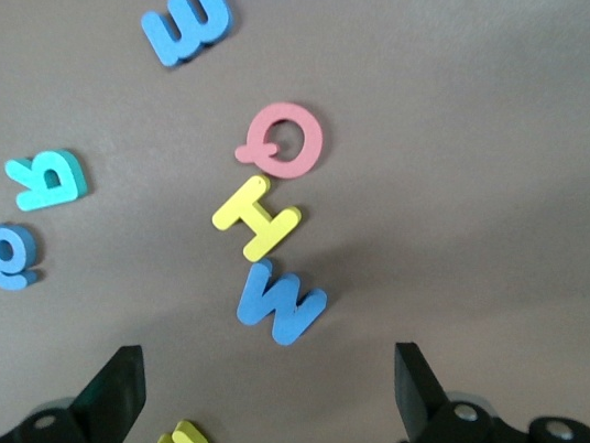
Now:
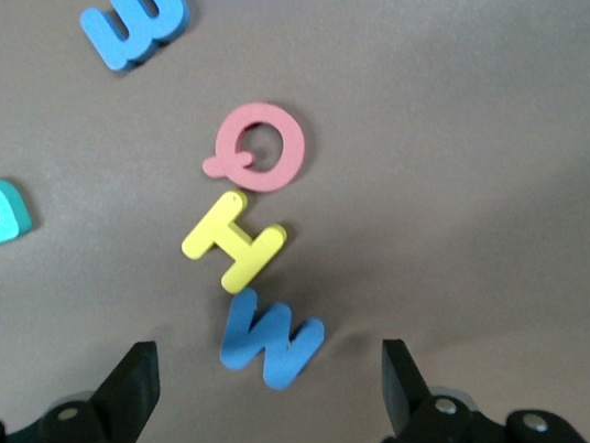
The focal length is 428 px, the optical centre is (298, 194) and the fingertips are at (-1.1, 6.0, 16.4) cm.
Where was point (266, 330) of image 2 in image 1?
[277, 295]
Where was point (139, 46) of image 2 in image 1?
[188, 47]
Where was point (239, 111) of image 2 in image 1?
[269, 109]
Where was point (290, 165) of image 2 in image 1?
[308, 158]
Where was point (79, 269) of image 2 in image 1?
[124, 230]
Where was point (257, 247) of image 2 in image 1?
[275, 224]
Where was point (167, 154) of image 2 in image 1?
[205, 140]
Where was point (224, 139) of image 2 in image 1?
[254, 131]
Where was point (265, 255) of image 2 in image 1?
[282, 231]
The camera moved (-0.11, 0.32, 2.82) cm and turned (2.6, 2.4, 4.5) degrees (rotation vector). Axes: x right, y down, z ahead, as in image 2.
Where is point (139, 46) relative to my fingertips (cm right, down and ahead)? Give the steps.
Same point in image 1: (188, 47)
Lens distortion: small
Without the rotation = (188, 47) rotated by (-2.6, -2.4, -4.5) degrees = (160, 76)
Parallax in y = 76 − 46 = 30 px
Pixels from centre = 76 − 194 = -118 px
Depth = (focal length × move down − pixels from centre × move ahead) / parallax = (428 × 0.32 − (-118) × 2.82) / 30 = (136.96 − (-332.76)) / 30 = 469.72 / 30 = 15.7 cm
Right of the camera = (x − centre x) × depth / focal length = (139 − 298) × 15.7 / 428 = -5.8 cm
Down from the camera = (y − centre y) × depth / focal length = (46 − 194) × 15.7 / 428 = -5.4 cm
Offset = (right, down, depth) − fingertips = (-5.8, -5.4, 15.7) − (-1.1, 6.0, 16.4) = (-4.7, -11.4, -0.7) cm
Is that point where the fingertips would close? no
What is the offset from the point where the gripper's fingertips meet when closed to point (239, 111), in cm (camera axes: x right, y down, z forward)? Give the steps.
Same point in image 1: (269, 109)
Lens distortion: small
Without the rotation = (269, 109) rotated by (-2.6, -2.4, -4.5) degrees = (245, 132)
Parallax in y = 132 − 111 = 21 px
Pixels from centre = 132 − 194 = -62 px
Depth = (focal length × move down − pixels from centre × move ahead) / parallax = (428 × 0.32 − (-62) × 2.82) / 21 = (136.96 − (-174.84)) / 21 = 311.8 / 21 = 14.8 cm
Right of the camera = (x − centre x) × depth / focal length = (239 − 298) × 14.8 / 428 = -2.0 cm
Down from the camera = (y − centre y) × depth / focal length = (111 − 194) × 14.8 / 428 = -2.9 cm
Offset = (right, down, depth) − fingertips = (-2.0, -2.9, 14.8) − (-1.1, 6.0, 16.4) = (-0.9, -8.9, -1.6) cm
Is that point where the fingertips would close? no
